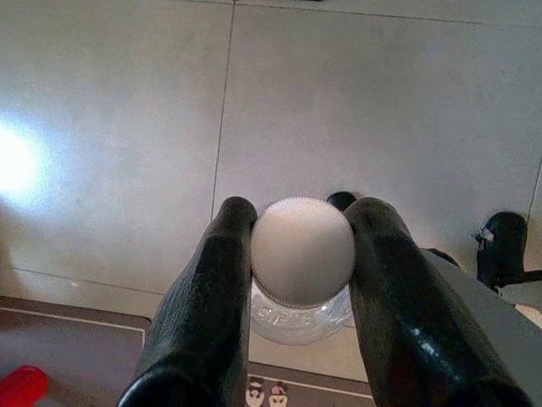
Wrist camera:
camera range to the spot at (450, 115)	0.62 metres.
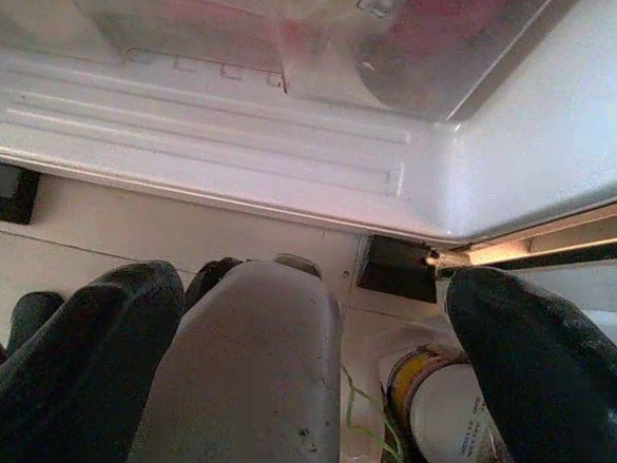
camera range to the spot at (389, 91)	0.41 metres.
